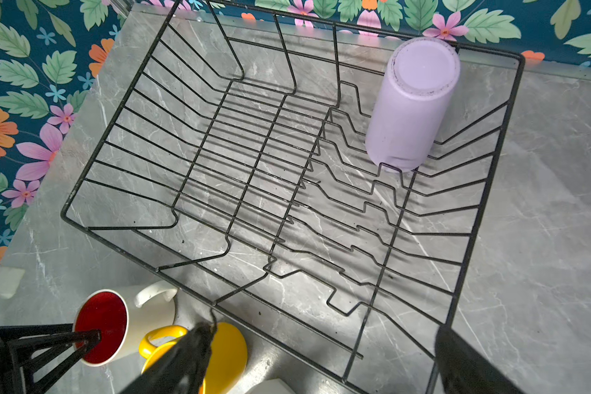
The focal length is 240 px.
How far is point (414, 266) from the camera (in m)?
0.313
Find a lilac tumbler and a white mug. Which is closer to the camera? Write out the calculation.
Lilac tumbler: pixel (421, 76), depth ≈ 20.2 cm
White mug: pixel (136, 305), depth ≈ 30.2 cm
Compare the depths: 20.2 < 30.2
Answer: lilac tumbler
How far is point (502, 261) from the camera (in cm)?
29.6
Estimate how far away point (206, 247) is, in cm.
37.7
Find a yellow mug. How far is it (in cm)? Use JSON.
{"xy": [227, 364], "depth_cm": 28.5}
